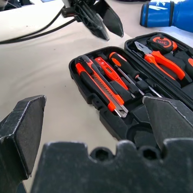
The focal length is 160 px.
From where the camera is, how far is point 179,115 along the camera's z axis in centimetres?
6.9

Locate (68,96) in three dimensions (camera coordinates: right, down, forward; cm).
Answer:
(-5.4, -0.1, 30.1)

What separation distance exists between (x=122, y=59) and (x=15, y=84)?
0.750ft

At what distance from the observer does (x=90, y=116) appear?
0.275m

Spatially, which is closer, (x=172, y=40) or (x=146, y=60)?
(x=146, y=60)

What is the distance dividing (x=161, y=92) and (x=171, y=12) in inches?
11.26

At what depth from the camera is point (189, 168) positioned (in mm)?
48

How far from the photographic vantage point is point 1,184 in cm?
5.6

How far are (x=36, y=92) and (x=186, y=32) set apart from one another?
1.471 feet

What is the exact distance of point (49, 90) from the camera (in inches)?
11.98

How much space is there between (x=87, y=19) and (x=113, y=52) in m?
0.102

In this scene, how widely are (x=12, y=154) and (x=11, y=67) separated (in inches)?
13.08

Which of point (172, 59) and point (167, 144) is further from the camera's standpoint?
point (172, 59)

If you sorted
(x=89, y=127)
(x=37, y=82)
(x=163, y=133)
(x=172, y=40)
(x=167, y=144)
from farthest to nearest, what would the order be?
(x=172, y=40) > (x=37, y=82) > (x=89, y=127) > (x=163, y=133) > (x=167, y=144)

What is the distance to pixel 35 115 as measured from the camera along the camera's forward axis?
0.259 feet

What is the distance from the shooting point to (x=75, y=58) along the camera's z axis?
33.0cm

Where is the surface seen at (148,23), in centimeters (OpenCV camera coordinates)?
(15.0, -21.3, 47.1)

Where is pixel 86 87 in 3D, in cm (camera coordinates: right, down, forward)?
(-1.9, -1.8, 29.4)

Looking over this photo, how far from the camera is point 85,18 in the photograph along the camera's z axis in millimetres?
278

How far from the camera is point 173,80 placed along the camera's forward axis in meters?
0.305

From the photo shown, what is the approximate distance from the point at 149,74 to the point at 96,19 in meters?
0.142

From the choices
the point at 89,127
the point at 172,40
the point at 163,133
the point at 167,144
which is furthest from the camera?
the point at 172,40

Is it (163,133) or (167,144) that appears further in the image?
(163,133)
